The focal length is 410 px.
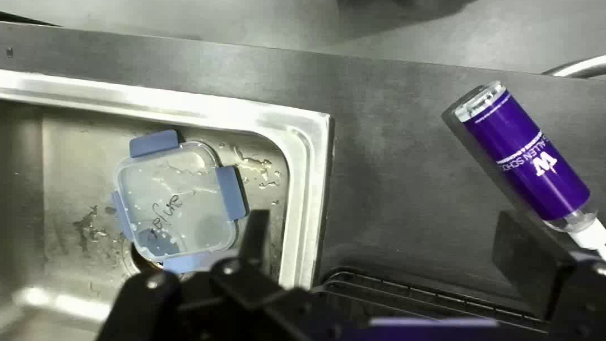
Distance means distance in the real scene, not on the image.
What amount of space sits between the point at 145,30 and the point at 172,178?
0.913 metres

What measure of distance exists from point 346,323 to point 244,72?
0.396 m

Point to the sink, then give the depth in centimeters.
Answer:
[308,186], 45.3 centimeters

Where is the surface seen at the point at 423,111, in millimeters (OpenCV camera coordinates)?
(122, -60, 418)

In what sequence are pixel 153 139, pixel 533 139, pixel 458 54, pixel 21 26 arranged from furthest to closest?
pixel 458 54 > pixel 153 139 > pixel 21 26 > pixel 533 139

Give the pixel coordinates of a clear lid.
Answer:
(172, 202)

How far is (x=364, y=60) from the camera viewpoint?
42.2 centimetres

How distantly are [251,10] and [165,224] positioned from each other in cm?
85.7

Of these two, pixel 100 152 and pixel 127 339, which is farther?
pixel 100 152

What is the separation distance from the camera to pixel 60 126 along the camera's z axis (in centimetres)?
64.9

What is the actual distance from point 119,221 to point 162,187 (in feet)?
0.351

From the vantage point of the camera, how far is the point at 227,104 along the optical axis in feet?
1.483

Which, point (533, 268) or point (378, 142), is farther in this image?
point (378, 142)

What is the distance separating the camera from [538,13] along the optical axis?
113.2 centimetres

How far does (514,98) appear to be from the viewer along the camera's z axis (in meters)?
0.371

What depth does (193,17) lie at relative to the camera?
1301 millimetres

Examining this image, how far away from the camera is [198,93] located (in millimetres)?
464

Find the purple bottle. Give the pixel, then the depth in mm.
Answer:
[526, 153], 363 mm

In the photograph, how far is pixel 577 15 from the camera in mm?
1114

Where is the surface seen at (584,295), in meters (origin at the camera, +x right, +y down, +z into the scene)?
(0.066, 0.029, 0.094)
